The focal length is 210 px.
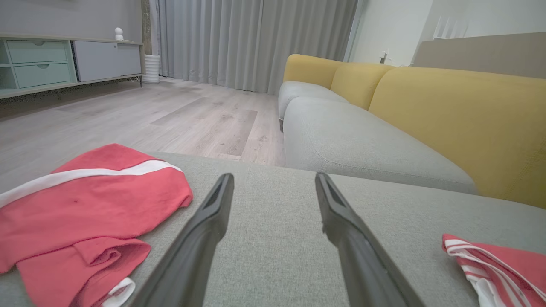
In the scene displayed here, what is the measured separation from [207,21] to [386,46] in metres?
2.580

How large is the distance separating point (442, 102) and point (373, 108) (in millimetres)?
634

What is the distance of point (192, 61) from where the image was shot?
3369 millimetres

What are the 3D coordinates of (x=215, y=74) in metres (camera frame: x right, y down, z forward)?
(-0.941, -1.475, 3.457)

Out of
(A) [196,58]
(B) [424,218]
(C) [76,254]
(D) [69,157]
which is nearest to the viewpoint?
(C) [76,254]

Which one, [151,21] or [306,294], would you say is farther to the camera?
[151,21]

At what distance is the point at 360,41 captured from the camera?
9.021 feet

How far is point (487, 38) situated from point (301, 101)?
1036 mm

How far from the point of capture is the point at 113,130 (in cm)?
132.2

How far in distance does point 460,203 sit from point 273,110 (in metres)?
2.227

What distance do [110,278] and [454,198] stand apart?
1.885 ft

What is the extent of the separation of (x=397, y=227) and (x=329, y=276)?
0.474 ft

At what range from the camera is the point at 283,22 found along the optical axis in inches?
122.89

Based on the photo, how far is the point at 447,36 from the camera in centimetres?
149.6

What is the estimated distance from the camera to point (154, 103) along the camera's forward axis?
6.520 ft

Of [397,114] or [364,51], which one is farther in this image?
[364,51]

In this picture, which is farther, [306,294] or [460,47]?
[460,47]

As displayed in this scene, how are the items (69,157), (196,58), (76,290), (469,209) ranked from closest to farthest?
(76,290) → (469,209) → (69,157) → (196,58)

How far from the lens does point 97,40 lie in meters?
1.723

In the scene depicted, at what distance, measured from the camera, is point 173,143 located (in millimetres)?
1290

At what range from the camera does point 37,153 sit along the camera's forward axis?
3.148ft

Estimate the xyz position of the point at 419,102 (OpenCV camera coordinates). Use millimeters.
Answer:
(750, -305, 1030)

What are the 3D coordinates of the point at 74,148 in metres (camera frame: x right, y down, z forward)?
(-1.036, -0.077, 1.059)
